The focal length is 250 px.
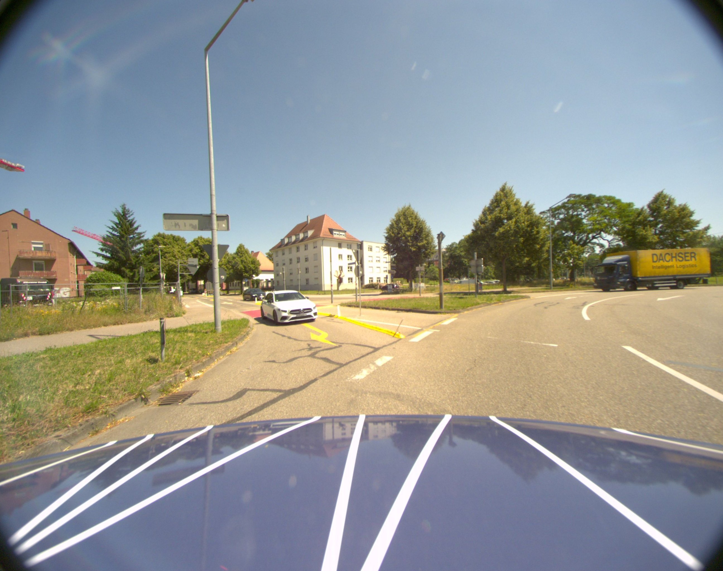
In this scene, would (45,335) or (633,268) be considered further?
(633,268)

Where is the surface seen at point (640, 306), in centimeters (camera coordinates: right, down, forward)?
(1194, 78, 1091)

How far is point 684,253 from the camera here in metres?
22.2

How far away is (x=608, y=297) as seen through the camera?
51.7 feet

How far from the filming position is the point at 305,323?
11237 mm

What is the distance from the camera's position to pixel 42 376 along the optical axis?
4970 millimetres

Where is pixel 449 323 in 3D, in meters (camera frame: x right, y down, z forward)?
(3.12, 1.27, 9.14)

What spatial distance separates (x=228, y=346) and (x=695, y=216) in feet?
152

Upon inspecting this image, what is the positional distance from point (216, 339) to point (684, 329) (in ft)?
41.4

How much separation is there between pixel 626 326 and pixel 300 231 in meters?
68.0

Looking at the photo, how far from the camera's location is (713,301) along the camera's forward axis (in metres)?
11.3

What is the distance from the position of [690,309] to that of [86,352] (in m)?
19.8

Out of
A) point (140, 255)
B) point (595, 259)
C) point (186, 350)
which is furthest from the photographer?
point (140, 255)

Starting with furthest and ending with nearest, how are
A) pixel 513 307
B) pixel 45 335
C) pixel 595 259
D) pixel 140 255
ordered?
pixel 140 255, pixel 595 259, pixel 513 307, pixel 45 335

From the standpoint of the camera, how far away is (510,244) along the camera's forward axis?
85.1 feet

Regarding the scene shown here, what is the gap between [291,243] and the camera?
65.8 m

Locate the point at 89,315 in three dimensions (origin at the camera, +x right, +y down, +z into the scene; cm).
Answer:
(-1242, 124, 1155)

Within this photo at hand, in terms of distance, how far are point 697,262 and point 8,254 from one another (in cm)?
7752

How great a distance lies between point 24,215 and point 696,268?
77.1 m

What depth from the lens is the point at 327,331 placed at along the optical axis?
9.23m

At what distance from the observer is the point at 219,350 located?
21.2 ft

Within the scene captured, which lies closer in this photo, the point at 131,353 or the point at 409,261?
the point at 131,353
